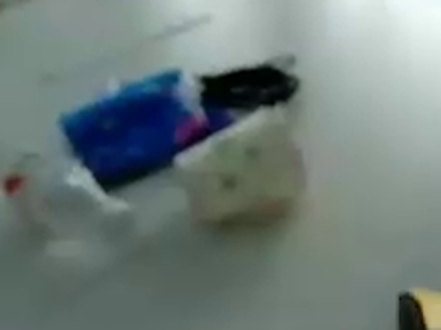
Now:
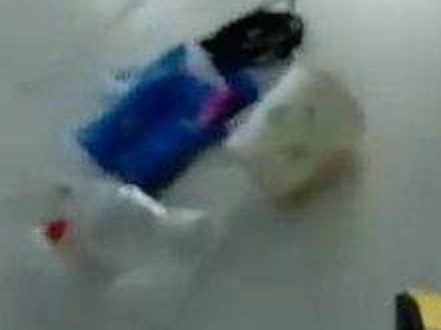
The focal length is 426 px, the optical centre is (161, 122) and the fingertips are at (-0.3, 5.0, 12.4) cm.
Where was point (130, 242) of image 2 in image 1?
[68, 215]
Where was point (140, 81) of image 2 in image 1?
[130, 90]
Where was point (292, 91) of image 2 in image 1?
[243, 130]
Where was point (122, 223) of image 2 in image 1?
[65, 196]
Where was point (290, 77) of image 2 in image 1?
[249, 120]
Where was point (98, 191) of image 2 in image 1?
[55, 164]
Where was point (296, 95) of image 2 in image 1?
[244, 134]
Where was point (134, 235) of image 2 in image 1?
[73, 210]
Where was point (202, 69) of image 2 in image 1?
[190, 98]
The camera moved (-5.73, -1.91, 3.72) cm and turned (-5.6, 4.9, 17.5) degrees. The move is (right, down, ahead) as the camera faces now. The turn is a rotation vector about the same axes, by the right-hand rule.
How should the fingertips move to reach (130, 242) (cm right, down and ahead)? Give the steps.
Same point in image 1: (68, 215)
Lens distortion: small
With the camera's turn undone = (68, 215) rotated by (5.6, -4.9, -17.5) degrees = (58, 203)
Shift in x = 58 - 130 = -72 px
Pixels from centre = 58 - 161 = -103 px
Depth = (focal length * move right - pixels from centre * move ahead) / shift = (426 * (-5.73) - (-103) * 3.72) / (-72) = (-2440.98 - (-383.16)) / (-72) = -2057.82 / (-72) = 28.6 cm
Right of the camera = (x - centre x) * depth / focal length = (130 - 161) * 28.6 / 426 = -2.1 cm
Down from the camera = (y - centre y) * depth / focal length = (242 - 122) * 28.6 / 426 = 8.1 cm
From the fingertips = (right, down, depth) - fingertips = (-2.1, 8.1, 28.6) - (-0.3, 5.0, 12.4) = (-1.8, 3.1, 16.2) cm
Between the fingers? no
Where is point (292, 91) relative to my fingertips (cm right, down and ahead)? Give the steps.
Same point in image 1: (243, 130)
Lens distortion: small
With the camera's turn undone = (243, 130) rotated by (5.6, -4.9, -17.5) degrees = (199, 70)
Shift in x = 199 - 292 = -93 px
Pixels from centre = 199 - 161 = 38 px
Depth = (focal length * move right - pixels from centre * move ahead) / shift = (426 * (-5.73) - 38 * 3.72) / (-93) = (-2440.98 - 141.36) / (-93) = -2582.34 / (-93) = 27.8 cm
Right of the camera ~ 8.8 cm
Down from the camera ~ -2.1 cm
From the fingertips = (right, down, depth) - fingertips = (8.8, -2.1, 27.8) - (-0.3, 5.0, 12.4) = (9.1, -7.1, 15.4) cm
Between the fingers? no
